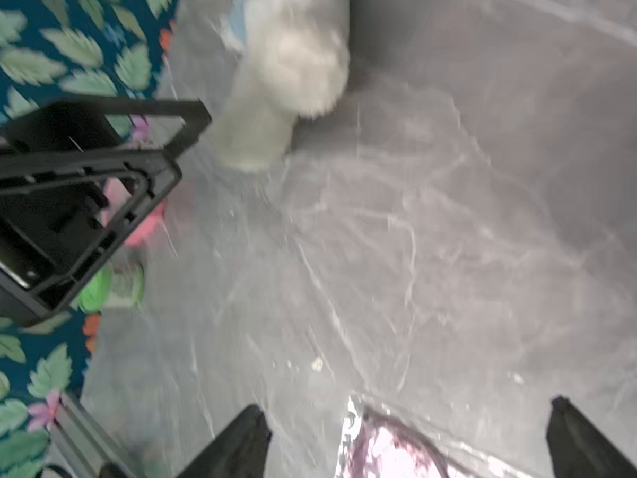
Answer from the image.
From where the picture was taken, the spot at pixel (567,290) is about 20 centimeters away.
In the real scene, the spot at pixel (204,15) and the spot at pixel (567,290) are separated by 68 centimeters, point to point.
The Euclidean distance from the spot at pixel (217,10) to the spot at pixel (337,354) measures 56 centimeters.
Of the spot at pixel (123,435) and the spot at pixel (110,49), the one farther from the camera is the spot at pixel (110,49).
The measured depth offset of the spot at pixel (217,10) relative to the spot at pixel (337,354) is 29 centimeters.
